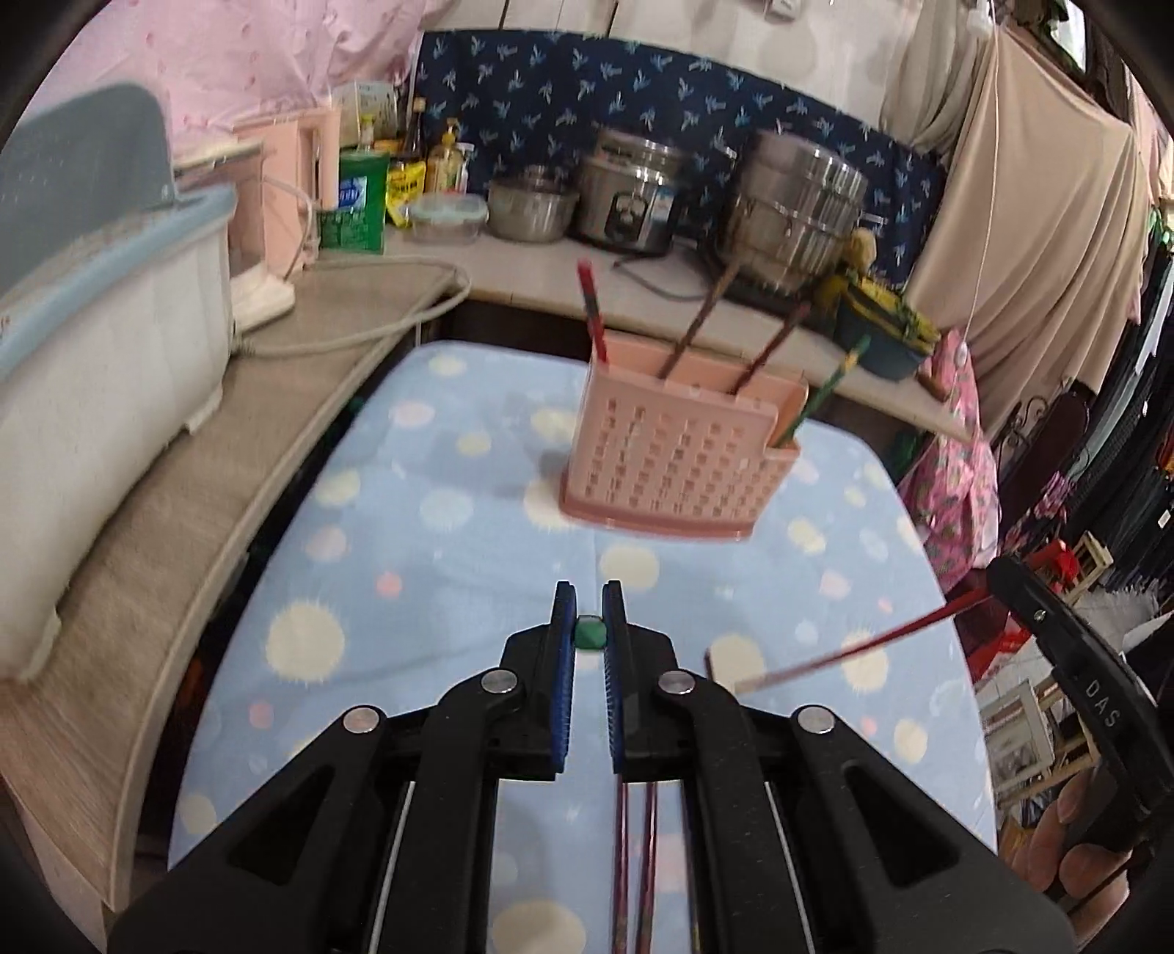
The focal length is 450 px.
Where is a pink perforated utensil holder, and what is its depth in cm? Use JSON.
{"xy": [674, 459], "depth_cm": 34.0}
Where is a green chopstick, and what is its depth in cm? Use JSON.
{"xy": [821, 395], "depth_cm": 35.4}
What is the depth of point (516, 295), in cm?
62.4
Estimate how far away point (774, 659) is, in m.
0.324
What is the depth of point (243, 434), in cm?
29.0
